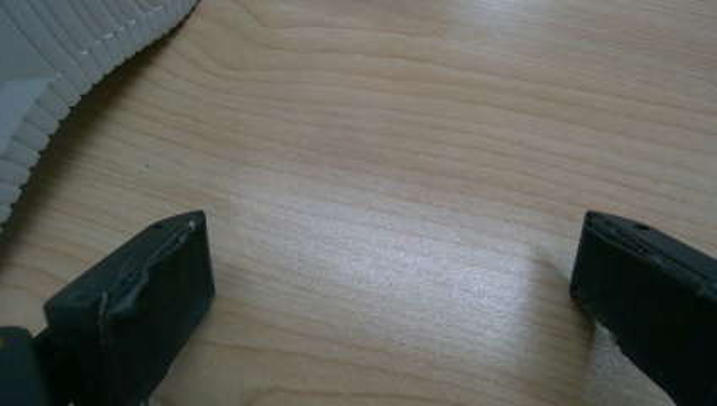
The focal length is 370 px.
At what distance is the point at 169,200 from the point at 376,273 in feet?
0.217

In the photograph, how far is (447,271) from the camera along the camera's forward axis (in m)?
0.101

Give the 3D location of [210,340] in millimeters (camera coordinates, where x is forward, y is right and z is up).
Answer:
(94, -38, -35)

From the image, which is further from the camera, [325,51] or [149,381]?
[325,51]

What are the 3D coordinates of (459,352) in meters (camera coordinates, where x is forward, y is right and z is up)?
(0.092, 0.025, -0.038)

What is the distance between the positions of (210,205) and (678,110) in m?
0.158

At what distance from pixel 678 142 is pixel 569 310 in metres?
0.072

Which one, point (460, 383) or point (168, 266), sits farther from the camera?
point (460, 383)

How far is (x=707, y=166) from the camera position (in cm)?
11.5

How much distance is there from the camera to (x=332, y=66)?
0.135 metres

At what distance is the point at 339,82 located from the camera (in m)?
0.131

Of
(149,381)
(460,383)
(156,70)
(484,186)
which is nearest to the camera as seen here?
(149,381)

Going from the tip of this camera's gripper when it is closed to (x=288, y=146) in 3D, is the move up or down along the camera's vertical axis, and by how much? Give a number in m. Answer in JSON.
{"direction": "up", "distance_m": 0.025}

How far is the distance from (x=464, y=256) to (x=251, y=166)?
0.070 meters

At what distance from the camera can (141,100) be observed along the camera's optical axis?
0.129 metres

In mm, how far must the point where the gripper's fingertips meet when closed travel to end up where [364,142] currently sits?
28

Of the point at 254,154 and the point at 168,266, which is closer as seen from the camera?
the point at 168,266

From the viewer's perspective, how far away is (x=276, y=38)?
0.142m

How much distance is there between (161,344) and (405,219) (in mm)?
68

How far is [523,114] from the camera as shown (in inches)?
4.89

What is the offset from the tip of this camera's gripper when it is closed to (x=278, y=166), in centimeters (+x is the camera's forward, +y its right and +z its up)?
(0.4, -3.4, 1.8)

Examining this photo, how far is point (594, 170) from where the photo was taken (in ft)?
0.376

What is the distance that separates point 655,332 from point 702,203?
70mm

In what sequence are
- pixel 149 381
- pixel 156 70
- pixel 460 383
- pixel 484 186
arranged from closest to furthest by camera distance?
1. pixel 149 381
2. pixel 460 383
3. pixel 484 186
4. pixel 156 70

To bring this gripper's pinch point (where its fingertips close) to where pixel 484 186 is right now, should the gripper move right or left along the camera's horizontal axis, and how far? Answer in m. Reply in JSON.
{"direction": "right", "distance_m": 0.030}

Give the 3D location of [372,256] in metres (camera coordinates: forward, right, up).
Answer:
(0.103, 0.004, -0.015)

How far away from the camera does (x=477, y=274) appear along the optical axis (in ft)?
0.330
